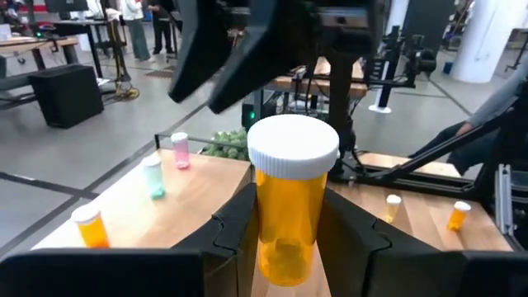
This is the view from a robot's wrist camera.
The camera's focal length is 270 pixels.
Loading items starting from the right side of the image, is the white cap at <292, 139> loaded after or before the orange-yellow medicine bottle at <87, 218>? Before.
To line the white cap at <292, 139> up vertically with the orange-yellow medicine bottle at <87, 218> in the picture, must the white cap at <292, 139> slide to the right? No.
